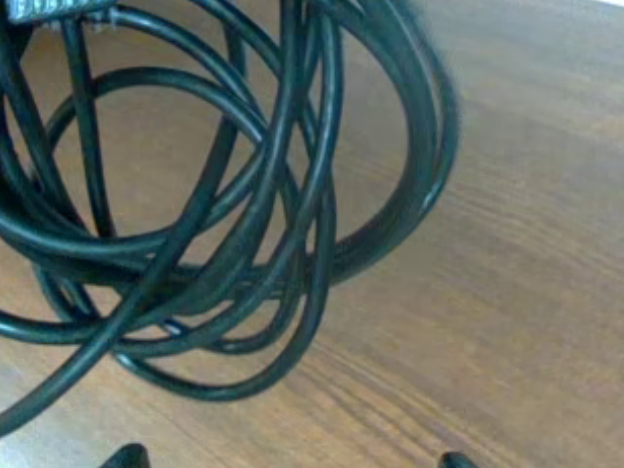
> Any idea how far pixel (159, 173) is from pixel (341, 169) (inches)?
About 6.4 in, straight-line.
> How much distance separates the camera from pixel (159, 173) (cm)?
I'd estimate 57.1 cm.
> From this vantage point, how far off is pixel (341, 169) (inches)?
20.9 in, roughly.
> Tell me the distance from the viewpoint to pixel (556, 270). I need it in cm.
44.1 cm.
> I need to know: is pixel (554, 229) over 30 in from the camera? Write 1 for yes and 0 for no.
0
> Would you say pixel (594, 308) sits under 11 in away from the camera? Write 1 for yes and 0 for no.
0
